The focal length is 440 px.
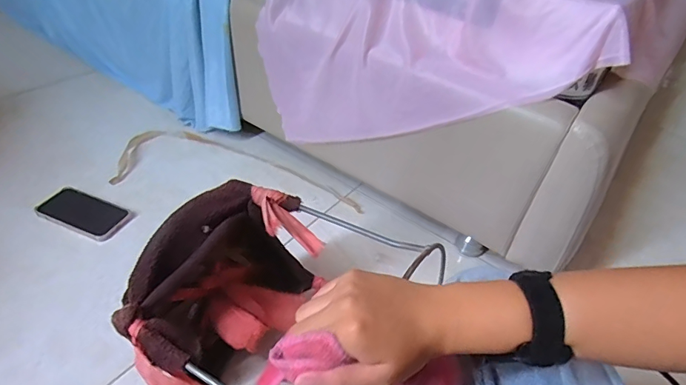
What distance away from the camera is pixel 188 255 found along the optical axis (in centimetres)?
47.0

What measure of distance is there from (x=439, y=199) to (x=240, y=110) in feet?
1.55

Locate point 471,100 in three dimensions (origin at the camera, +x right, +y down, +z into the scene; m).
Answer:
(0.183, -0.131, 0.622)

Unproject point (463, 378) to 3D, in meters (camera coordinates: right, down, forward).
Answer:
(0.112, 0.174, 0.408)

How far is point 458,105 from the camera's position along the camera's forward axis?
62.5cm

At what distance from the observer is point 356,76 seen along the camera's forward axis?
2.346ft

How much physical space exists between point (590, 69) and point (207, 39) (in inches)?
26.56

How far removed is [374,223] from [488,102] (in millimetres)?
321

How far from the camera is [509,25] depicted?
60.0cm

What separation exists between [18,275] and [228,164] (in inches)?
15.99

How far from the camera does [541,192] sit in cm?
62.3

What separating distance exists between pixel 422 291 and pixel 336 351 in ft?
0.28

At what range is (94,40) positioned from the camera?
115.7cm

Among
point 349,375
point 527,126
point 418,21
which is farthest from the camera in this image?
point 418,21

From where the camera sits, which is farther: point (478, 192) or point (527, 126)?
point (478, 192)

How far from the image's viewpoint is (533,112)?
22.84 inches

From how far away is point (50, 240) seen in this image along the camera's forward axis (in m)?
0.72

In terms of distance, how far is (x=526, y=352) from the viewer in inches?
12.13

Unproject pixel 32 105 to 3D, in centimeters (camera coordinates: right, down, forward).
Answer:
(-71.7, -20.1, 101.3)

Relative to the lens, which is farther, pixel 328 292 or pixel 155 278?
pixel 155 278

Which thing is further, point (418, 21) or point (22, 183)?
point (22, 183)

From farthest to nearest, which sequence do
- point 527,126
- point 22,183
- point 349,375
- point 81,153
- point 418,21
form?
point 81,153 > point 22,183 > point 418,21 > point 527,126 > point 349,375

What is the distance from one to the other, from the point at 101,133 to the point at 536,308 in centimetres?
95.9
